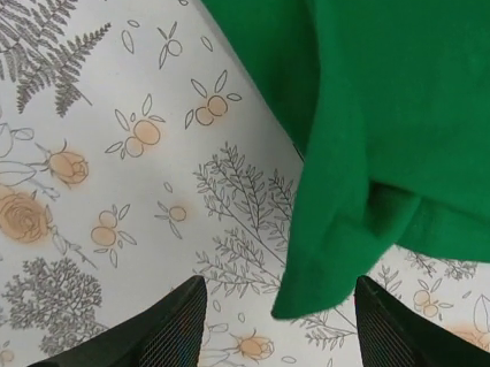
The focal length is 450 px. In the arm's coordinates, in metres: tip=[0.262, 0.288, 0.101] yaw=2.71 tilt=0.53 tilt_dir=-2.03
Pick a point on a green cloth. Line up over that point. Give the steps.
Green cloth: at (458, 89)
Going straight down, the gripper lands at: (279, 207)
Gap right in the image ≈ 0.083 m
Gap up in the image ≈ 0.058 m
Image right, in the arm's axes = (cos(yaw), sin(yaw)) = (cos(2.71), sin(2.71)) = (-0.908, 0.418)
Image up, in the arm's axes = (-sin(yaw), cos(yaw)) = (-0.418, -0.908)
Move = gap right · image right + gap up · image up = 0.083 · (-0.908, 0.418) + 0.058 · (-0.418, -0.908) = (-0.100, -0.018) m
Goal = tip + move = (0.262, 0.288) + (-0.100, -0.018) = (0.162, 0.270) m
Length of the move = √((-0.100)² + (-0.018)²) = 0.102 m
Lined up before the move (within 0.02 m)? 0.102 ≥ 0.02, so no
